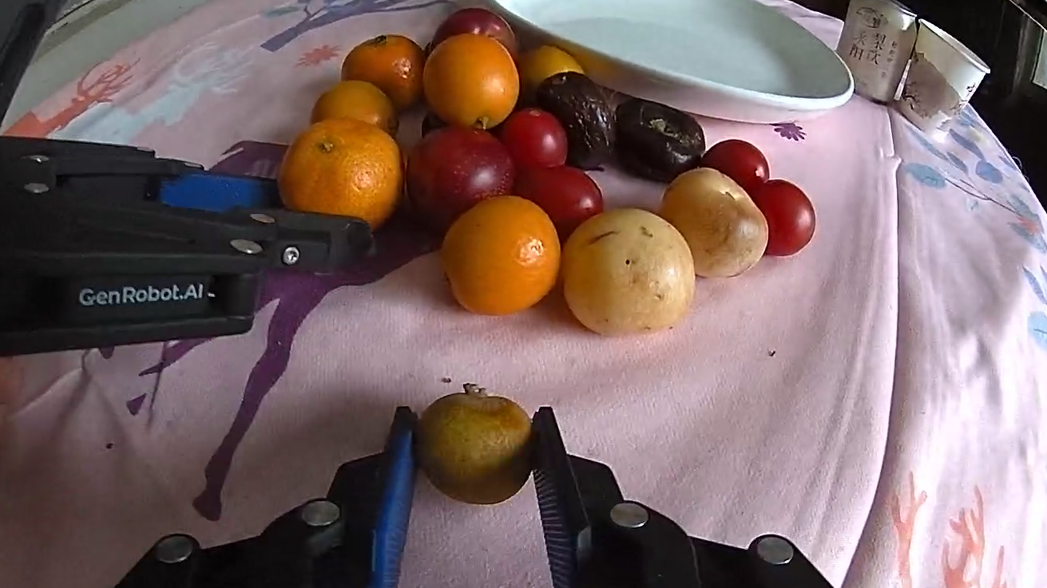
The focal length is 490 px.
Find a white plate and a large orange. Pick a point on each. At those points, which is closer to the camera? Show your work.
White plate: pixel (665, 37), depth ≈ 30.6 cm
Large orange: pixel (501, 253), depth ≈ 14.0 cm
Compare the depths: 14.0 < 30.6
Closer to the camera: large orange
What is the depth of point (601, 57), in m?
0.207
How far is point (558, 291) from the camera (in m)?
0.164
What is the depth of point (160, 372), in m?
0.144
